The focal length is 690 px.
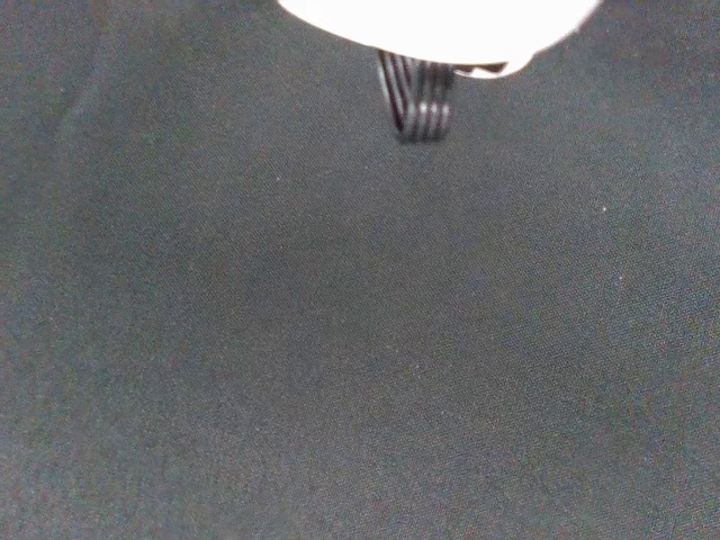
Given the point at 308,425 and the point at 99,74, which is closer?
the point at 308,425

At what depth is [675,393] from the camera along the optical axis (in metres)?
0.203

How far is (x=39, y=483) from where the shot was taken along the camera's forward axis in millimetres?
208

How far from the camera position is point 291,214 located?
0.711 feet

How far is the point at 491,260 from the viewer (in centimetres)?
21.1

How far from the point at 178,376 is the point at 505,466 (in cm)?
10.2

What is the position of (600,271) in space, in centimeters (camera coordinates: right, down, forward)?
(7.2, 0.0, 20.9)

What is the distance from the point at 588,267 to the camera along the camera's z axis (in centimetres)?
21.0

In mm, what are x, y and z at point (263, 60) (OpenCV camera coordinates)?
(-32, -69, 225)

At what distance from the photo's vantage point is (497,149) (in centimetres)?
21.6

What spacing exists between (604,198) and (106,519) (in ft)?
0.585

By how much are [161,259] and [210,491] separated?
7.2 cm

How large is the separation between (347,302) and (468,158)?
59 mm

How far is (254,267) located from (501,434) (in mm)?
90

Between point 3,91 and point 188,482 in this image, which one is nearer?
point 188,482

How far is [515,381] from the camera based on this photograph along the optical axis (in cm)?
20.6

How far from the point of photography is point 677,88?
0.216m

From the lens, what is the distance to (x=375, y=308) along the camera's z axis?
8.30 inches

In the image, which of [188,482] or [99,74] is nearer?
[188,482]

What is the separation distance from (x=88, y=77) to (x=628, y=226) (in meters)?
0.178

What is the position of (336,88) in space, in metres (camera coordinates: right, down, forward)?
(-0.008, -0.059, 0.222)
